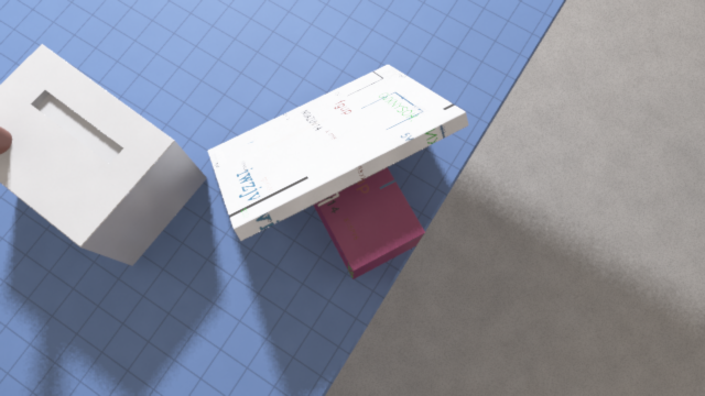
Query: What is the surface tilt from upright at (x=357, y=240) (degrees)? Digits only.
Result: 90
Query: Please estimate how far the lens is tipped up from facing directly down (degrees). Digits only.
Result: 16
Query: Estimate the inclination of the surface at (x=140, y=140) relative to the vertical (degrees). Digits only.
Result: 90
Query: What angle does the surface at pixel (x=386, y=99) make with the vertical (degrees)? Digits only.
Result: 49
